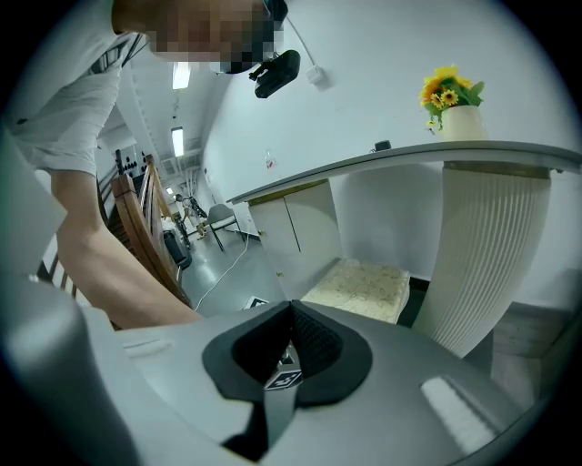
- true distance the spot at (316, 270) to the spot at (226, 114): 2077 mm
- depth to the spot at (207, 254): 2267 mm
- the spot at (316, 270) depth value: 593 mm
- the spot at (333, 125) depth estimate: 630 mm
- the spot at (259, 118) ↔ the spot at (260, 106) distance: 112 mm
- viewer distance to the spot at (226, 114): 1395 mm
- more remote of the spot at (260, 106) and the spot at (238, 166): The spot at (238, 166)
